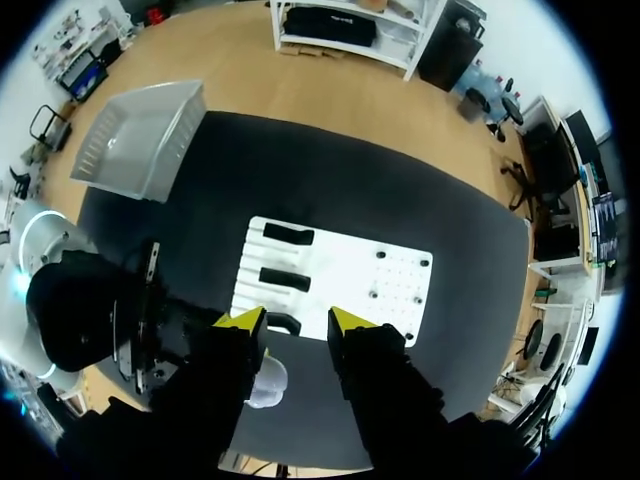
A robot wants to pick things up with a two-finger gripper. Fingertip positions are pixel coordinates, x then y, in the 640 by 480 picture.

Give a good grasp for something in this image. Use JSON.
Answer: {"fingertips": [[282, 293], [288, 264]]}

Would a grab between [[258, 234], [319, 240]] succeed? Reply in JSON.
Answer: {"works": true}

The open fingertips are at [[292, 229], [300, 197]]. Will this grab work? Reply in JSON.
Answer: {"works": false, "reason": "finger_hits_object"}

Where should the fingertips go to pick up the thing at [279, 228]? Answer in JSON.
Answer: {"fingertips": [[285, 250], [291, 222]]}

